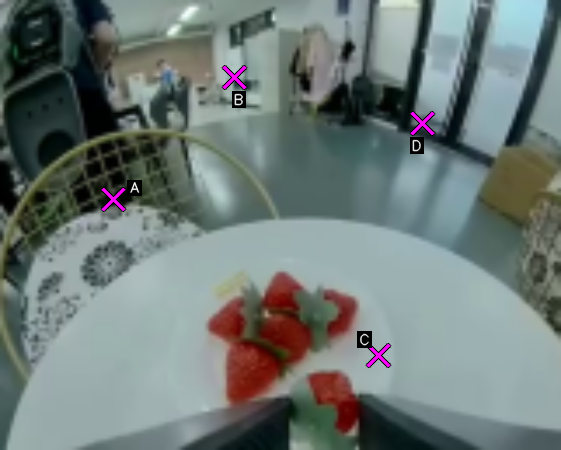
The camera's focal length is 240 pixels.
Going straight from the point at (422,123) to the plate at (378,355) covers 3.75 meters.
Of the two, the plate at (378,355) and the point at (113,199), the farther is the point at (113,199).
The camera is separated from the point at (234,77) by 4.98 meters.
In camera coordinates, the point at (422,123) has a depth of 2.97 meters.
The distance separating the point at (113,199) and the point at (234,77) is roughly 5.51 meters.
